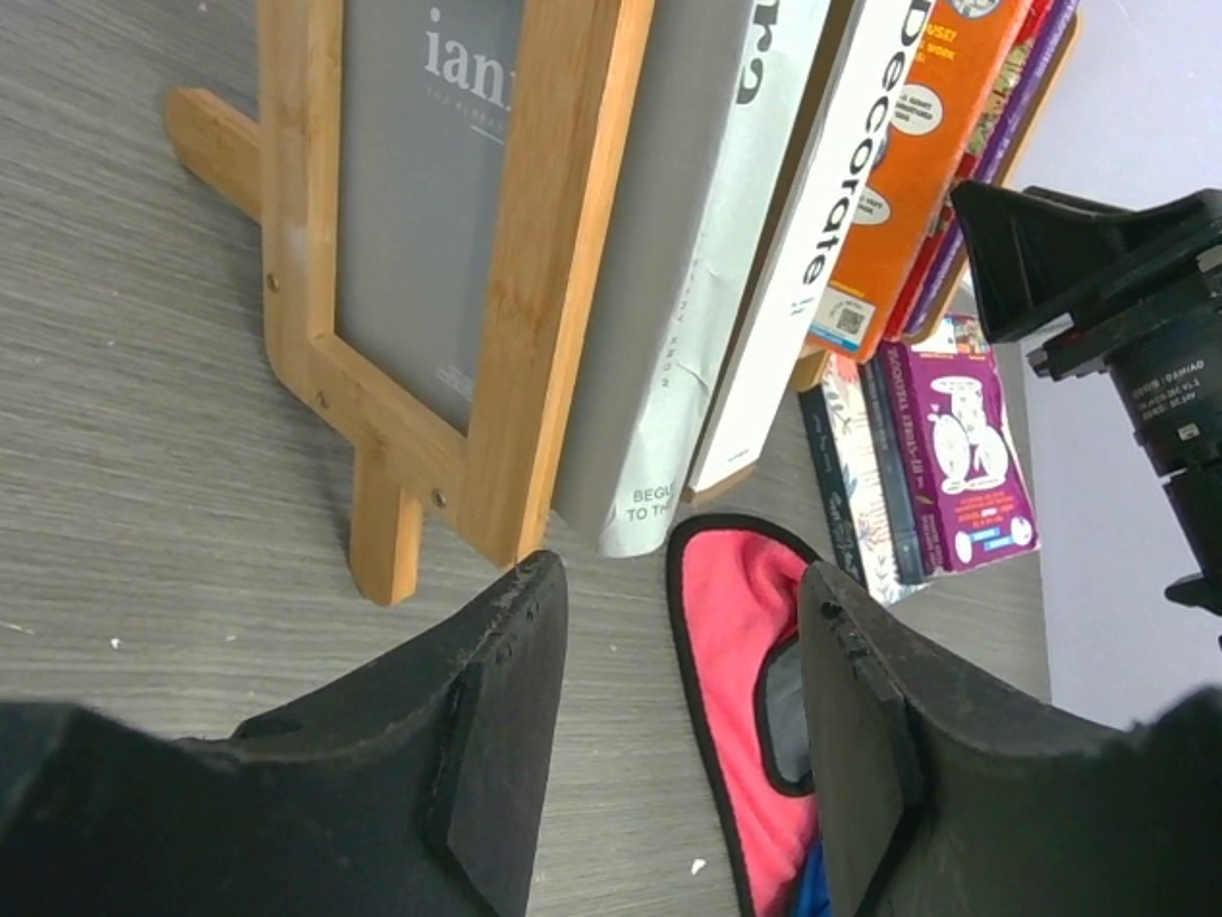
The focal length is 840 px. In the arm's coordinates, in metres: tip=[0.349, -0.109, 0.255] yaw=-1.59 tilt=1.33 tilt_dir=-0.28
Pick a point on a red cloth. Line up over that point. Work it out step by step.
Red cloth: pixel (744, 676)
Where the gripper would land: (216, 666)
Error right in the picture ≈ 0.288 m
Error up in the picture ≈ 0.016 m
Picture right, in the arm's axes = (cos(yaw), sin(yaw)) = (cos(-1.59), sin(-1.59)) = (-0.019, -1.000)
Picture up, in the arm's axes = (-sin(yaw), cos(yaw)) = (1.000, -0.019)
Move = error right × picture right + error up × picture up = 0.288 × (-0.019, -1.000) + 0.016 × (1.000, -0.019) = (0.011, -0.288) m
New position = tip + move = (0.349, -0.109) + (0.011, -0.288) = (0.360, -0.397) m
Distance to move = √(0.011² + (-0.288)²) = 0.288 m
Lined up before moving (within 0.02 m)? 0.288 ≥ 0.02, so no
